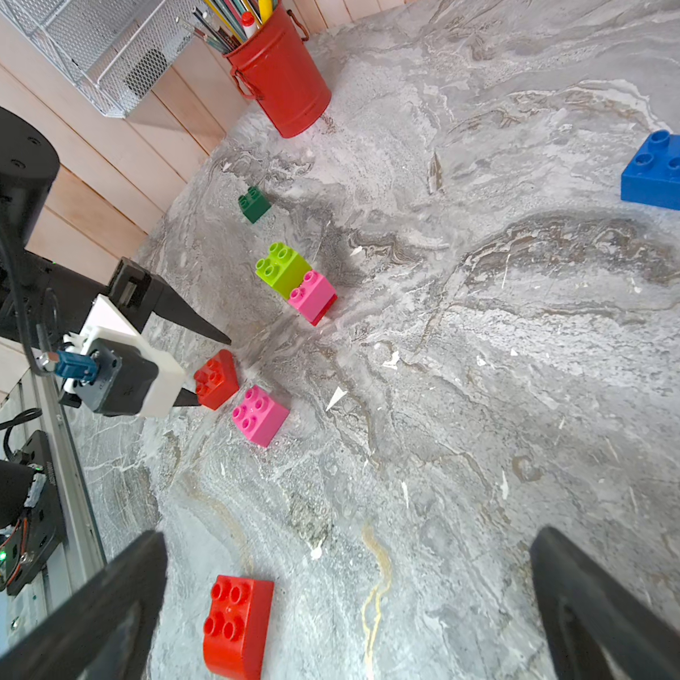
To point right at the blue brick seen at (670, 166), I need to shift 17.3cm to the right and 7.2cm up.
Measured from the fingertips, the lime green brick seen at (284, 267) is 23.0cm away.
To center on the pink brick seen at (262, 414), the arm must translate left.
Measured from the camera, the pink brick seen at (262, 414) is 29.0cm away.
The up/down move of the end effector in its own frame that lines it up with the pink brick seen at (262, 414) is 9.2cm down.
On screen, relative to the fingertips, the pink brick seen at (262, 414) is higher.
